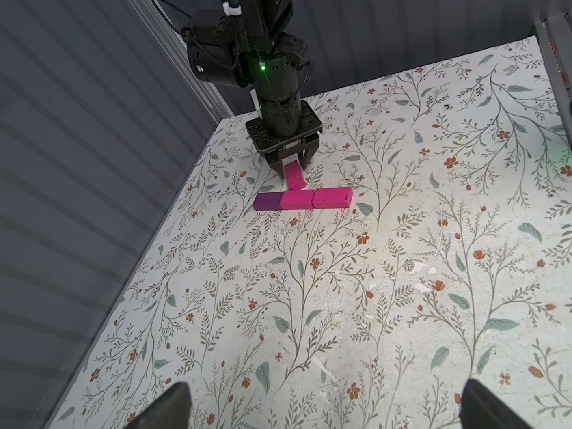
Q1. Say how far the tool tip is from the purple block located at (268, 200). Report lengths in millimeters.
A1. 405

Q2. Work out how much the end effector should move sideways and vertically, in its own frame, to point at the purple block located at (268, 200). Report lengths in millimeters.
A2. left: 95 and down: 71

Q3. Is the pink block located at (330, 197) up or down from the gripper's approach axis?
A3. down

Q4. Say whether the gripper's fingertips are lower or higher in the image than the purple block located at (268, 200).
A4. lower

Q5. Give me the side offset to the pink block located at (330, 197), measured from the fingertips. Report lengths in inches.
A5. right: 0.4

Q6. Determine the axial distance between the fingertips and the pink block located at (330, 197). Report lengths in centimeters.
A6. 34.3

